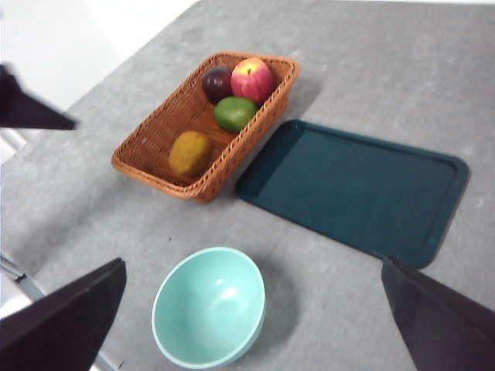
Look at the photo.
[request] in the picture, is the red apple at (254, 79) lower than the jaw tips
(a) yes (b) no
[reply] (b)
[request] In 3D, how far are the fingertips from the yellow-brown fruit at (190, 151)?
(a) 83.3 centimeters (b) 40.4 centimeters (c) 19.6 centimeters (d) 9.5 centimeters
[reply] (b)
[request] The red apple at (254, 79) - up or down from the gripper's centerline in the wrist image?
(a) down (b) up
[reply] (b)
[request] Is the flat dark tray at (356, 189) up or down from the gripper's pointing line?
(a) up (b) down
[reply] (b)
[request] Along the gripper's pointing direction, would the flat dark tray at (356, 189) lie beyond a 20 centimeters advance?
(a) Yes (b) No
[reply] (a)
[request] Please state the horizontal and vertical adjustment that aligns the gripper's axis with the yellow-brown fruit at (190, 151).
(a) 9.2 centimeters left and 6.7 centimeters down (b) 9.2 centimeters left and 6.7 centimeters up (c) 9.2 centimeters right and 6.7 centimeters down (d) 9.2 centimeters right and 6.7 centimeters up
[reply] (a)
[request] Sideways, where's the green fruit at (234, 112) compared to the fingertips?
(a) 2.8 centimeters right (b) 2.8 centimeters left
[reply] (b)
